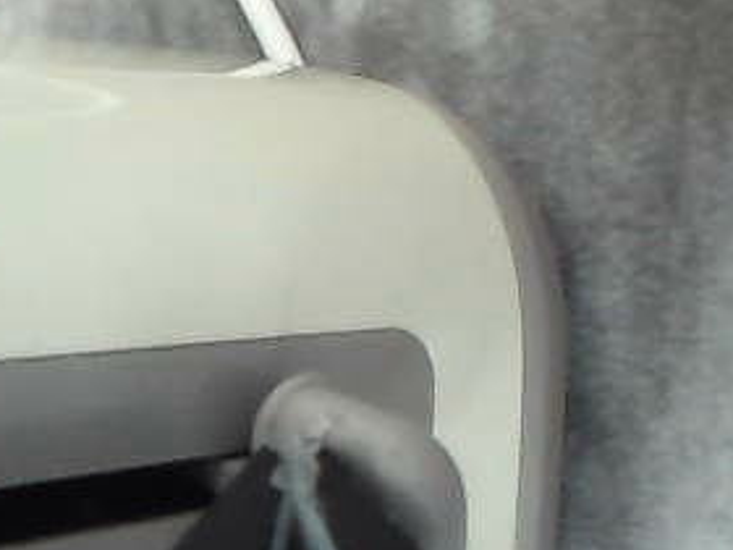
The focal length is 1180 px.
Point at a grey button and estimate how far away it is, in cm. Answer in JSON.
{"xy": [383, 436], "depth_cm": 14.4}
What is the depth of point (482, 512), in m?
0.180
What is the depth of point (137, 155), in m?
0.153
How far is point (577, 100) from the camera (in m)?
0.202
